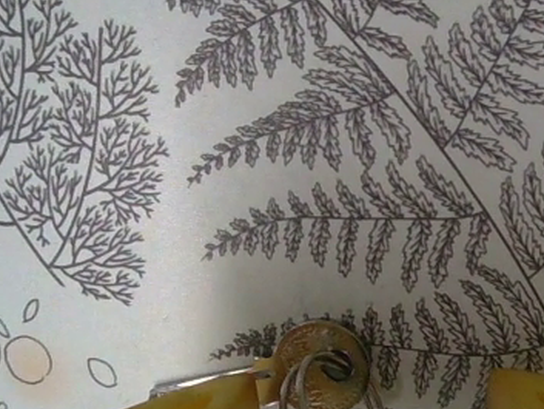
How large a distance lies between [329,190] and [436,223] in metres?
0.02

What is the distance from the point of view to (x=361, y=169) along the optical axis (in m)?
0.09

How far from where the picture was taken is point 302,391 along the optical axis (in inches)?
4.01

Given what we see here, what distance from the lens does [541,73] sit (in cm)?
8.3

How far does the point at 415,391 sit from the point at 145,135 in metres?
0.06

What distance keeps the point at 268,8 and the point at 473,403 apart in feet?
0.23

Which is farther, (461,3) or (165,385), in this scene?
(165,385)

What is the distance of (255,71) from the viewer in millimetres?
94

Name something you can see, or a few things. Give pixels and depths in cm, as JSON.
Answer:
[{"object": "key", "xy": [318, 363], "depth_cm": 10.1}]

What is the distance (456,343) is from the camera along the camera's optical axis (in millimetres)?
96

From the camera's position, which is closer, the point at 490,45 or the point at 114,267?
the point at 490,45

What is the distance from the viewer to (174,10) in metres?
0.10

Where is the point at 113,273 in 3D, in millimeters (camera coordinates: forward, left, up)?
(108, 26, -12)

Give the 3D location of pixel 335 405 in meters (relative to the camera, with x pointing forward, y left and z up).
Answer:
(0.102, -0.011, -0.033)

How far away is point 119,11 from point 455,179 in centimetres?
5.9

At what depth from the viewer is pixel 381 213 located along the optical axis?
9.4cm

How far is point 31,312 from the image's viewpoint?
113mm
